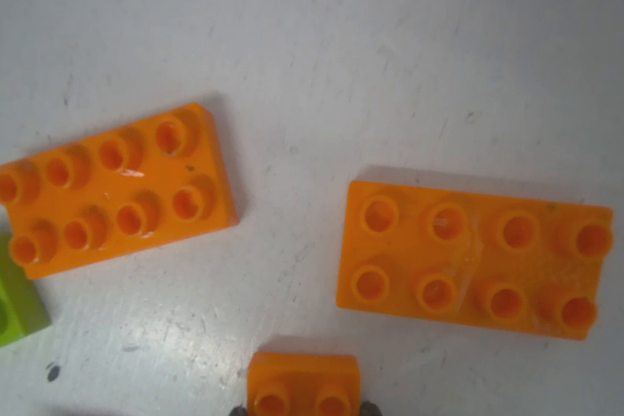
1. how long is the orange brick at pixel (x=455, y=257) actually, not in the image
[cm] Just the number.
5.9
